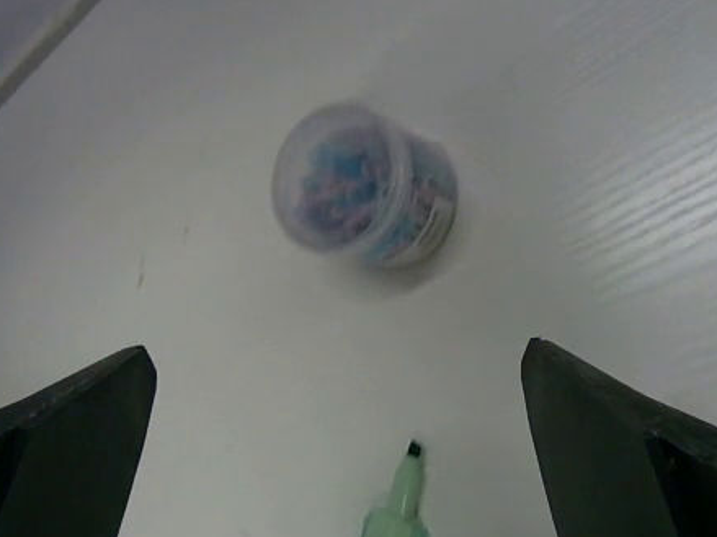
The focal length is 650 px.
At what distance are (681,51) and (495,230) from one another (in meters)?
0.09

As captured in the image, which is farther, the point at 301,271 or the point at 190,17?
the point at 190,17

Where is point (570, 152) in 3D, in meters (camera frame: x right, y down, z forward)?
(0.083, -0.045, 0.253)

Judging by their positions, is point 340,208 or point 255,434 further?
point 255,434

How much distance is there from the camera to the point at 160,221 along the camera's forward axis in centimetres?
37.2

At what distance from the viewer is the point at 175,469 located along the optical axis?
1.132 ft

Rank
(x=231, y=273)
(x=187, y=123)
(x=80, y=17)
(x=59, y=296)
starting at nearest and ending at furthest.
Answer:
(x=231, y=273) → (x=187, y=123) → (x=59, y=296) → (x=80, y=17)

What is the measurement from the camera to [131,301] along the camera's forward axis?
37.8 centimetres

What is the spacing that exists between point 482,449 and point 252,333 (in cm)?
13.1

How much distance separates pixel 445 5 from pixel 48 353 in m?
0.32

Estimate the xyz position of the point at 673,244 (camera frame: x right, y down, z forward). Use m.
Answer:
(0.113, -0.009, 0.230)

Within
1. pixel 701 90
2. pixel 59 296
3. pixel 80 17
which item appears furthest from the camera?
pixel 80 17

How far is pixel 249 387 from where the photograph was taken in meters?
0.33

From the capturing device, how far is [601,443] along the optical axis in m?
0.10

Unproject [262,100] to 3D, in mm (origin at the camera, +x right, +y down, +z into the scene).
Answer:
(-51, -88, 341)

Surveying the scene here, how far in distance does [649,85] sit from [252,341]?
21.2 cm

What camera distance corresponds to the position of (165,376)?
1.170ft

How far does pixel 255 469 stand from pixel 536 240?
174 mm

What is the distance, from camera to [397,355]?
28.3 cm

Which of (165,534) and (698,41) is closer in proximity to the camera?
(698,41)

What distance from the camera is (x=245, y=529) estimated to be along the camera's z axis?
1.036 ft

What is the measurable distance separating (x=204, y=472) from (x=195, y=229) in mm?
130

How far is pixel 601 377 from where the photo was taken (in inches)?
4.62
